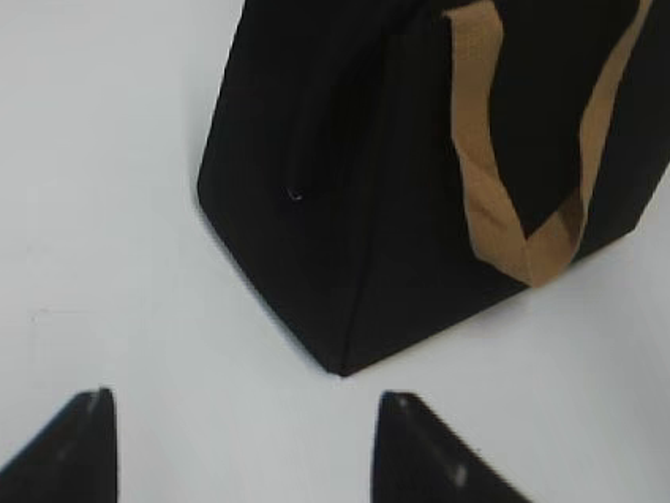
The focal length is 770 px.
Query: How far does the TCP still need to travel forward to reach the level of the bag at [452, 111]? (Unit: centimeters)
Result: 21 cm along the approach axis.
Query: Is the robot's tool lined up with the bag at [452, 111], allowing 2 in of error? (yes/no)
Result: No
